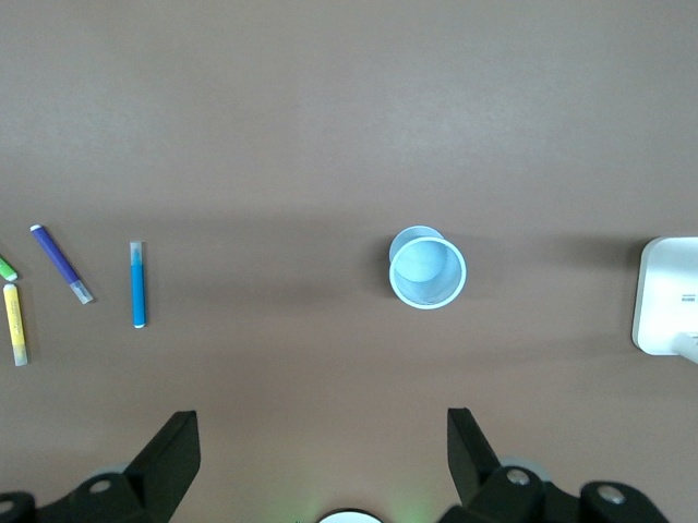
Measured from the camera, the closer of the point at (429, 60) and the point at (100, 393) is the point at (429, 60).
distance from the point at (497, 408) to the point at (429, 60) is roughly 50.5 cm
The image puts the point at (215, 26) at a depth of 53.7 cm.
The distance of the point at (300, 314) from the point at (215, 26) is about 40.1 cm.
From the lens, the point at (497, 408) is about 63.9 cm away.
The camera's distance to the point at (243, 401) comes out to 66.2 cm.
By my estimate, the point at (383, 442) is 66.5 cm from the camera.
